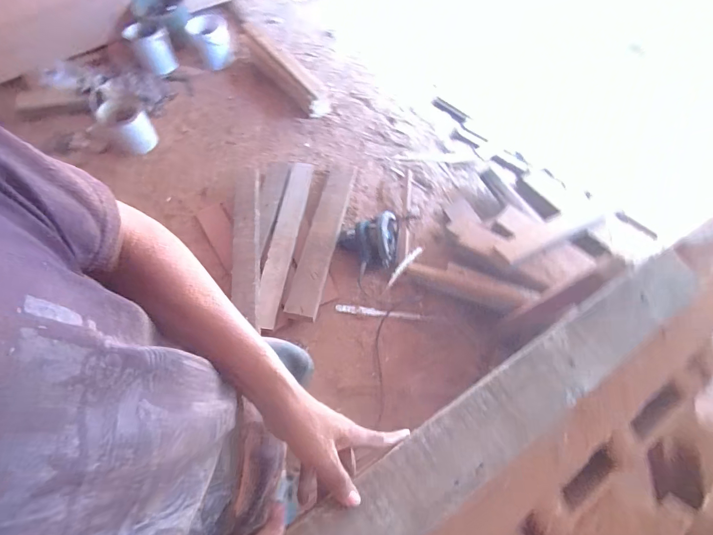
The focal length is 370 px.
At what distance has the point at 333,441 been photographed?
0.376 m

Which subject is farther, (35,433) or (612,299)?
(612,299)

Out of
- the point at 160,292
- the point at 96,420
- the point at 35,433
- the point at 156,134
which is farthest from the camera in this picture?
the point at 156,134

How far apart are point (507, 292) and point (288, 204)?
34.16 inches

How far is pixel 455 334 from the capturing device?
124.8cm

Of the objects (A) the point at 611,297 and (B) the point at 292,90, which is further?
(B) the point at 292,90

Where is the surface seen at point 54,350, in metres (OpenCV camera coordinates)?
(-0.151, 0.042, 0.185)

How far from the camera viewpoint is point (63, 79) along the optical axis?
4.884 feet

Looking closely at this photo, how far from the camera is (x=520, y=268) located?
1.141 meters

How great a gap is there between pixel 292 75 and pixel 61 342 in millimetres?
1663

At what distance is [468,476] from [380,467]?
10.0 cm

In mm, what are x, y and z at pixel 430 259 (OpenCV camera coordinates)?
(272, -30, 1355)

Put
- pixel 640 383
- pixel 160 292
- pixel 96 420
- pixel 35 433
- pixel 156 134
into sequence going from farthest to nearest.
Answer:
pixel 156 134, pixel 640 383, pixel 160 292, pixel 96 420, pixel 35 433

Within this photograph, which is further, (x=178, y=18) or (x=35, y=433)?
(x=178, y=18)

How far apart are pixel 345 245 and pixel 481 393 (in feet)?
3.142

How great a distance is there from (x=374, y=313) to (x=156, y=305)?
1028mm

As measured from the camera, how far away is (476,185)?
1546mm

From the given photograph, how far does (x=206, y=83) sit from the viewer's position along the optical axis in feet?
5.538

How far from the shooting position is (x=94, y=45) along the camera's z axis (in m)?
1.635

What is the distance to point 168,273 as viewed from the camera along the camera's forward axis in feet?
1.138

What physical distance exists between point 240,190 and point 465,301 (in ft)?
3.086

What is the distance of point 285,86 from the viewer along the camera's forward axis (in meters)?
1.643

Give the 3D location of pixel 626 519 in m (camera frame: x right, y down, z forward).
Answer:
(0.396, 0.369, 0.541)
